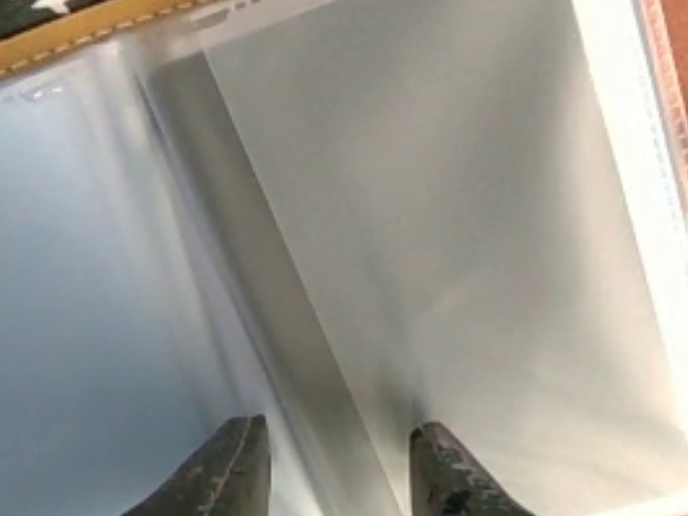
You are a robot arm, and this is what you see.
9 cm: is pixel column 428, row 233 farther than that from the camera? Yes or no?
Yes.

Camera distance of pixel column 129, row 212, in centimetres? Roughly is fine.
About 14 cm.

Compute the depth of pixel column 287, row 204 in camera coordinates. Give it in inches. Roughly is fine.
Pixel column 287, row 204 sits about 6 in away.

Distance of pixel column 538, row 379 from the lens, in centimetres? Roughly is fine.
15 cm.

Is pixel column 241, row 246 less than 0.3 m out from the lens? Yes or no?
Yes.

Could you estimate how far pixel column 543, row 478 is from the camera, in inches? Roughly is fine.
Estimated at 6 in.

